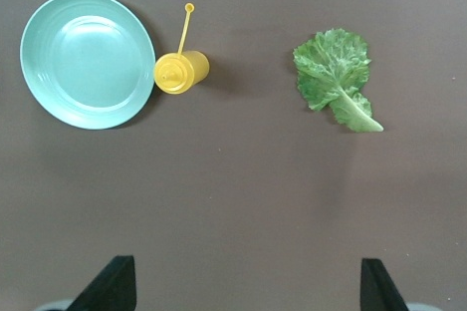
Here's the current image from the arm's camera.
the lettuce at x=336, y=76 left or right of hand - Right
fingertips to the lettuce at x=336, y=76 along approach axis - 16.5 in
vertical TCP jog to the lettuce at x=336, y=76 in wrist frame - Up: 3.4 in
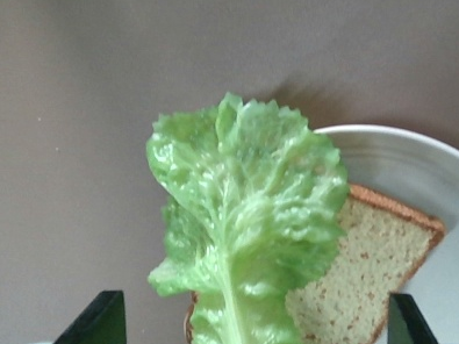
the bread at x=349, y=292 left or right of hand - Right
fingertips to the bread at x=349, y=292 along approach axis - 3.2 in
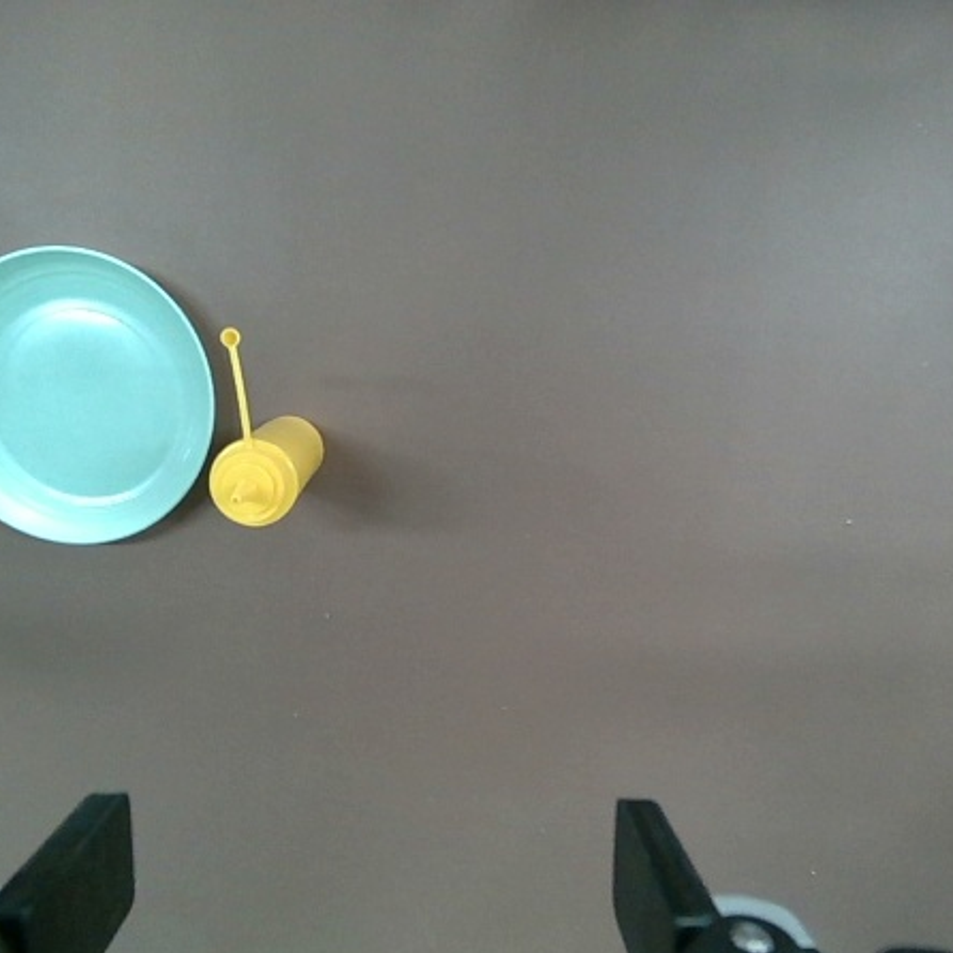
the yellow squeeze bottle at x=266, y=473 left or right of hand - Left
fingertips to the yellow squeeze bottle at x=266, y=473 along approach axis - 10.8 in
